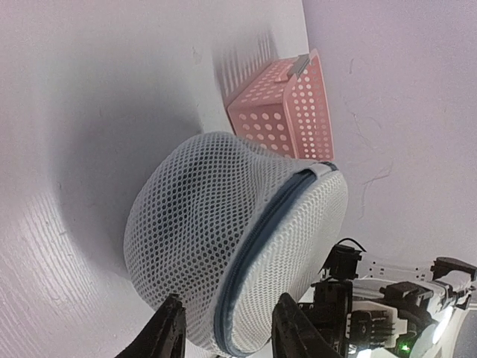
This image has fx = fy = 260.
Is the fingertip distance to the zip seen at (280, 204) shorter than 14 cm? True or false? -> True.
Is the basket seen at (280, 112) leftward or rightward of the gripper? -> The basket seen at (280, 112)? right.
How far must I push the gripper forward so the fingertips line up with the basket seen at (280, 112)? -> 21.8 cm forward.
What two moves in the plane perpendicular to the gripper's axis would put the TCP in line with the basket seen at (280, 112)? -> The gripper should go 5.5 cm right and 3.2 cm up.
